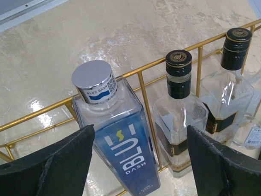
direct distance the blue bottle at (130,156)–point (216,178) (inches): 5.7
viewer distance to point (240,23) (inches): 17.9
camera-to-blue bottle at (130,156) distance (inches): 8.5
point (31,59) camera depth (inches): 15.7
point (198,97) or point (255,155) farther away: point (255,155)
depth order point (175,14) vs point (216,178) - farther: point (175,14)
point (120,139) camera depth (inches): 7.3
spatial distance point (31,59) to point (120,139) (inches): 12.4
